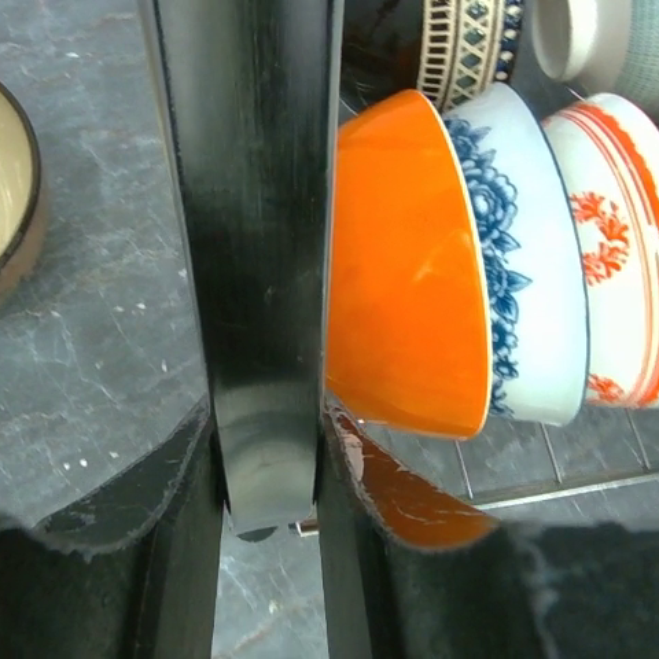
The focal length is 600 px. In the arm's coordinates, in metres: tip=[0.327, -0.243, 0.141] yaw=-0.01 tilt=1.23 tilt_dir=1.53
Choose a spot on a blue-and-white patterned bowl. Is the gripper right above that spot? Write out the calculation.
Blue-and-white patterned bowl: at (532, 254)
Spot straight below the gripper: (269, 405)
Gap right in the image: about 0.068 m
Gap up in the image: about 0.037 m
Image right, in the arm's axes = (cos(yaw), sin(yaw)) = (cos(-0.01), sin(-0.01)) = (1.000, -0.010)
Image up, in the arm's axes = (-sin(yaw), cos(yaw)) = (0.010, 1.000)
Move = gap right * image right + gap up * image up = 0.068 * (1.000, -0.010) + 0.037 * (0.010, 1.000) = (0.068, 0.036) m
New position = tip + move = (0.327, -0.243) + (0.068, 0.036) = (0.395, -0.207) m
Distance to move = sqrt(0.068^2 + 0.036^2) = 0.077 m
Lined up (within 0.02 m)? 0.077 >= 0.02, so no
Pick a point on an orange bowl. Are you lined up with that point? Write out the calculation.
Orange bowl: at (435, 302)
Spot straight below the gripper: (269, 405)
Gap right in the image: about 0.042 m
Gap up in the image: about 0.024 m
Image right, in the arm's axes = (cos(yaw), sin(yaw)) = (cos(-0.01), sin(-0.01)) = (1.000, -0.010)
Image up, in the arm's axes = (-sin(yaw), cos(yaw)) = (0.010, 1.000)
Move = gap right * image right + gap up * image up = 0.042 * (1.000, -0.010) + 0.024 * (0.010, 1.000) = (0.042, 0.024) m
New position = tip + move = (0.327, -0.243) + (0.042, 0.024) = (0.369, -0.219) m
Distance to move = sqrt(0.042^2 + 0.024^2) = 0.048 m
Lined up (within 0.02 m)? 0.048 >= 0.02, so no
